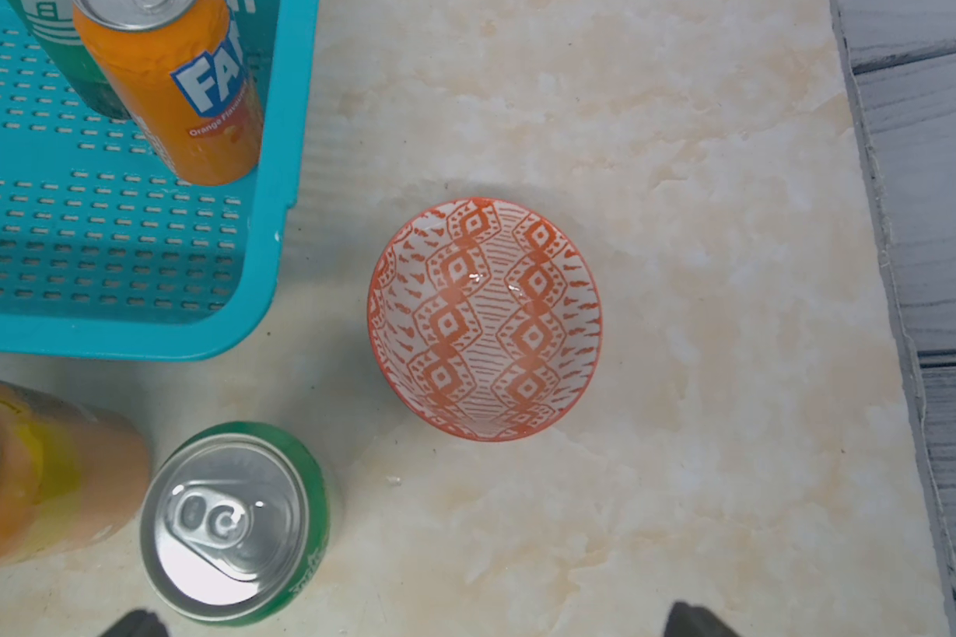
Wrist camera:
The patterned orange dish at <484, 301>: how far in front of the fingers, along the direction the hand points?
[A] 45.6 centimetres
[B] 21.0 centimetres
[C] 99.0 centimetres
[B]
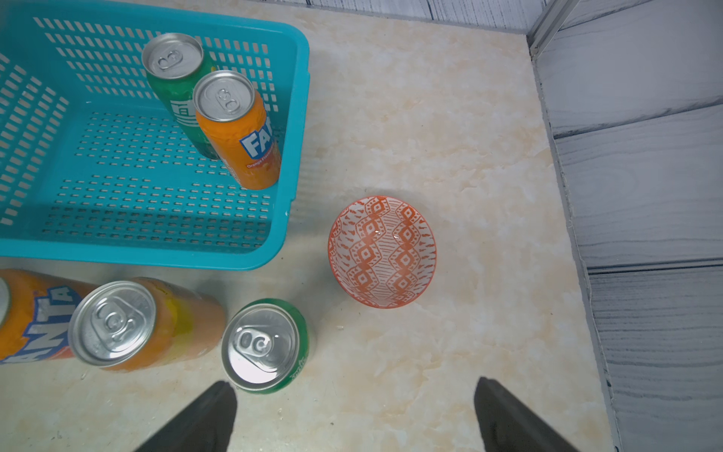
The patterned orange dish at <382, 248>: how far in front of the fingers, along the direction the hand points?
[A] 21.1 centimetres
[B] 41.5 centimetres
[A]
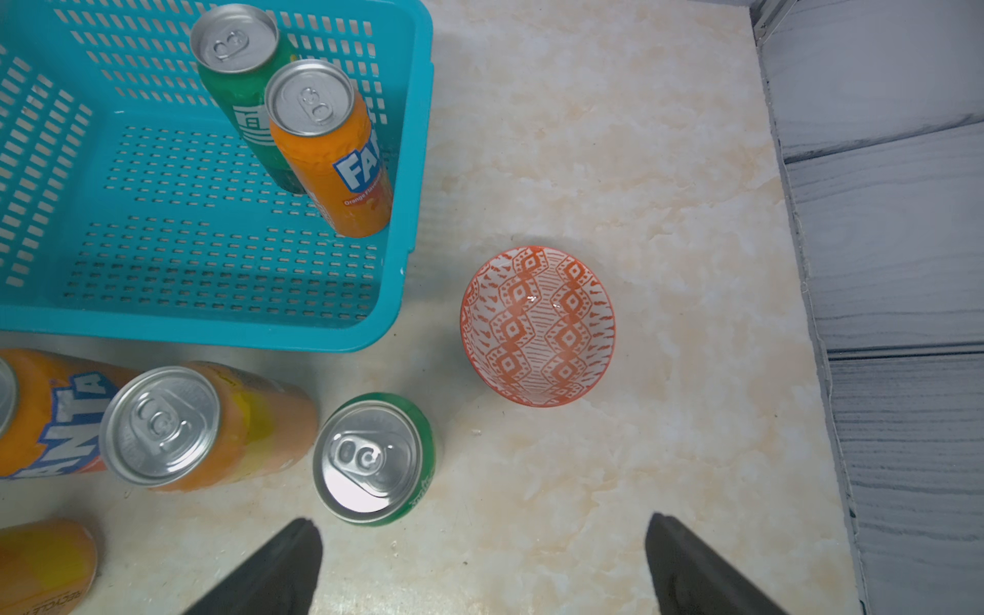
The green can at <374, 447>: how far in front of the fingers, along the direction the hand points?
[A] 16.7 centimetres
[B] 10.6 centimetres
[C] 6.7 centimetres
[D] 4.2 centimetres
[C]
